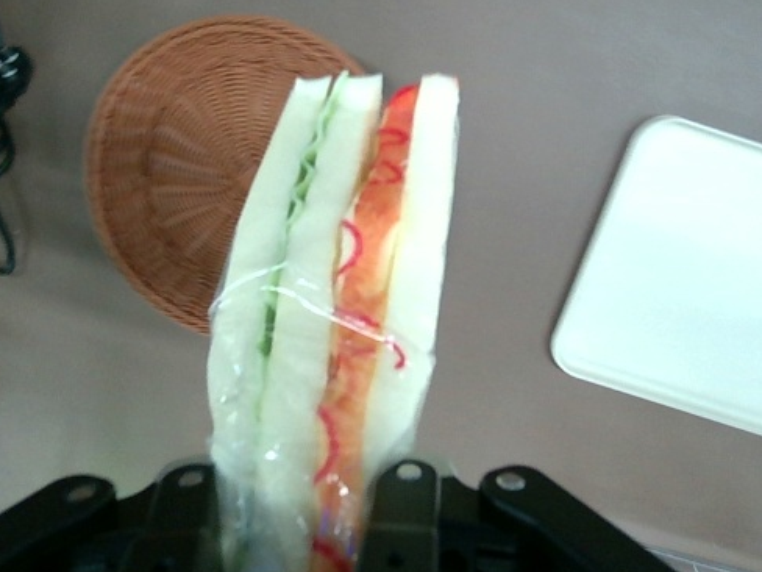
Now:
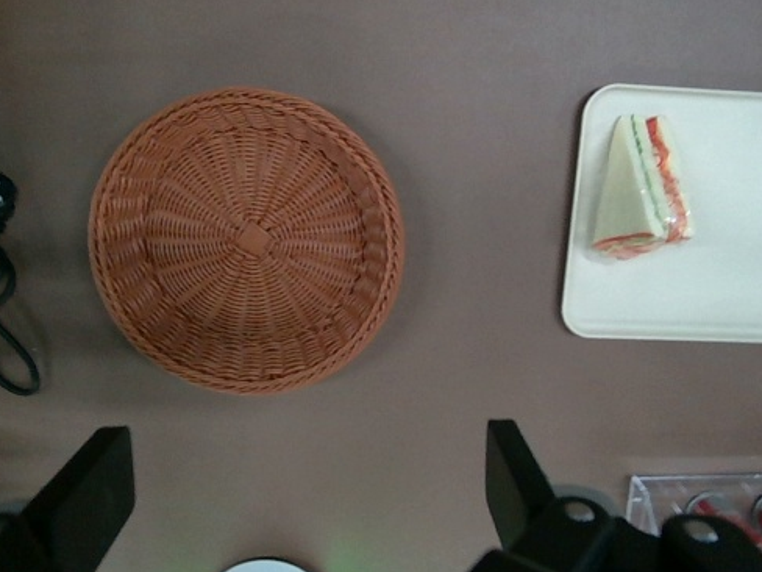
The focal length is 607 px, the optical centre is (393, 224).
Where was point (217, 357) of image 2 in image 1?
[187, 290]
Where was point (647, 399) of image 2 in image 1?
[617, 455]
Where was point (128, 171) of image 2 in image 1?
[144, 77]
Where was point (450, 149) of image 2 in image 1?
[480, 141]
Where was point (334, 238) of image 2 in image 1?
hidden
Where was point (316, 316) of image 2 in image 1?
hidden
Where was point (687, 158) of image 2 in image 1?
[736, 217]
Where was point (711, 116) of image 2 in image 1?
out of view
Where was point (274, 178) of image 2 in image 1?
hidden
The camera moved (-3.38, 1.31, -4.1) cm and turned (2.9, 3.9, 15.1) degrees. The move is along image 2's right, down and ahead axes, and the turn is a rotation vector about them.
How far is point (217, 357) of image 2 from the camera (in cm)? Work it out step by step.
Match in image 1: (187, 290)
Lens distortion: small
With the camera's turn undone = (187, 290) rotated by (-2.9, -3.9, -15.1) degrees = (168, 382)
Disparity in x = 168 - 217 = -49 px
Pixels from centre = 168 - 393 = -225 px
Depth = (focal length × move right - pixels from centre × move ahead) / disparity = (607 × (-3.38) - (-225) × (-4.1)) / (-49) = (-2051.66 - 922.5) / (-49) = -2974.16 / (-49) = 60.7 cm
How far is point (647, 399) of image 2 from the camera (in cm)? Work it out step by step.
Match in image 1: (617, 455)
Lens distortion: small
With the camera's turn undone = (617, 455) rotated by (-2.9, -3.9, -15.1) degrees = (631, 423)
Disparity in y = 423 - 399 = 24 px
Pixels from centre = 423 - 224 = 199 px
Depth = (focal length × move down - pixels from centre × move ahead) / disparity = (607 × 1.31 - 199 × (-4.1)) / 24 = (795.17 - (-815.9)) / 24 = 1611.07 / 24 = 67.1 cm
